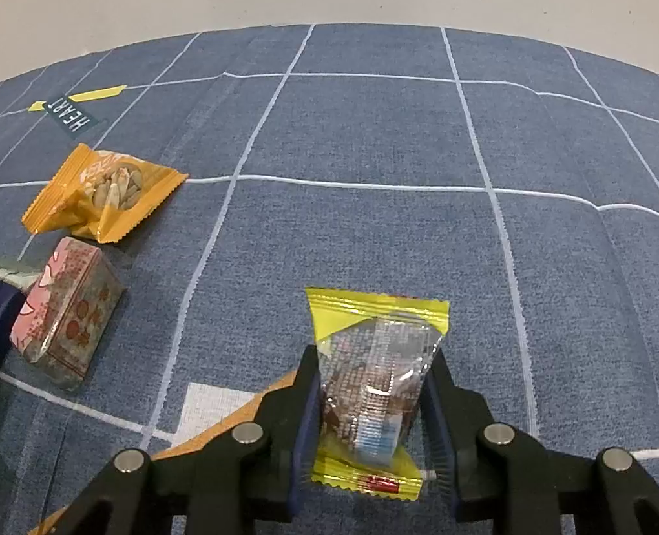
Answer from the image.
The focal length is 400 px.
**Question:** The point at 137,350 is it farther from camera than the point at 99,19?
**Answer:** No.

**Question:** Checking: how far is the point at 73,36 from my camera right now? Answer in inches. Digits only.
**Answer:** 14.4

**Question:** Give the depth of the point at 331,426 relative to the camera. Answer in inches. Digits only.
**Answer:** 3.9

**Question:** I'm trying to tell which is farther from the camera, the point at 656,346 or the point at 431,67.
**Answer:** point at 431,67

**Question:** Straight-line distance, the point at 73,36 to the point at 405,243? Answer in inches. Digits only.
**Answer:** 19.8

**Question:** What is the distance between the camera and the point at 405,243? Answer in inches. Digits only.
**Answer:** 6.4

